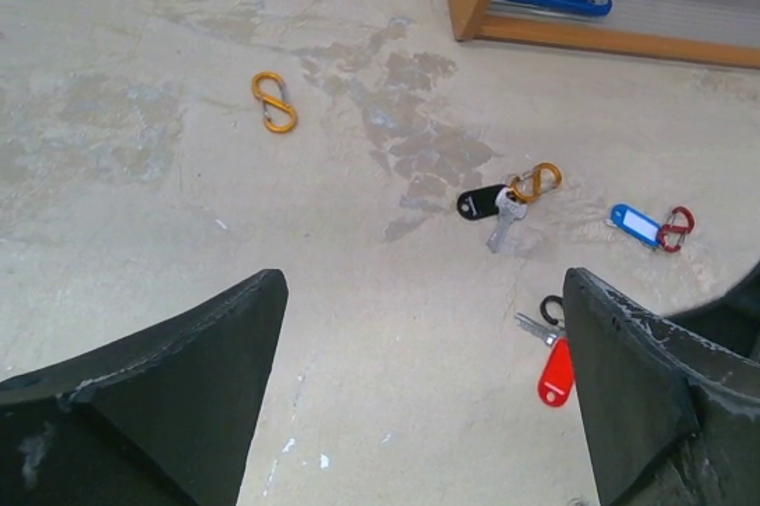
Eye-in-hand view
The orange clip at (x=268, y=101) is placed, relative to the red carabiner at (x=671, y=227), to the left in this shot.
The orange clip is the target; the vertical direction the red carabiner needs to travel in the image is up.
